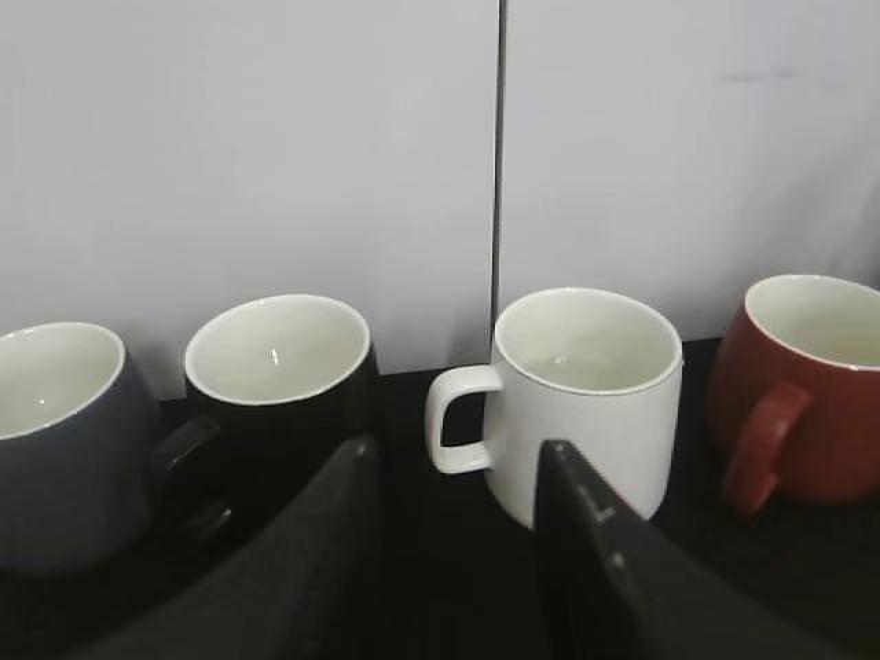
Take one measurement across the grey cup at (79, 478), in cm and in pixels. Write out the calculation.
Actual span ≈ 10.9 cm
Edge pixels: (79, 323), (79, 569)
Apparent span = 569 - 323 = 246 px
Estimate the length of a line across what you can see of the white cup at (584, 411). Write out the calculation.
Actual span ≈ 10.6 cm
Edge pixels: (430, 393), (677, 422)
Apparent span = √((677 - 430)² + (422 - 393)²) = 249 px
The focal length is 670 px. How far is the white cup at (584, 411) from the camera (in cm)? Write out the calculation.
Depth = focal length × actual span / apparent span = 670 × 10.6 / 249 = 28.5 cm
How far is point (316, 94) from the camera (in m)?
0.313
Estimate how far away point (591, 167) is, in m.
0.357
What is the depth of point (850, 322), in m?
0.325
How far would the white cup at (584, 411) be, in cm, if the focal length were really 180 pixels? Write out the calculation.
Depth = focal length × actual span / apparent span = 180 × 10.6 / 249 = 7.7 cm
